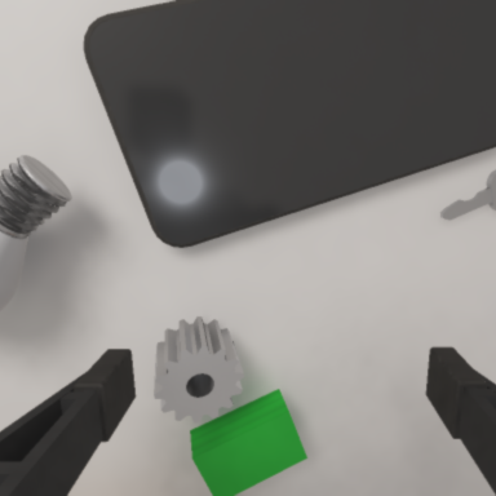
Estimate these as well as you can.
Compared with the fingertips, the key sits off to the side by 9.8 centimeters to the right.
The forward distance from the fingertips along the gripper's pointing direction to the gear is 1.6 centimeters.
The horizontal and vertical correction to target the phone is 0.5 centimeters to the right and 8.3 centimeters up.
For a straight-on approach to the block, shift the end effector 1.4 centimeters to the left and 5.3 centimeters down.
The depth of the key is 17.4 centimeters.
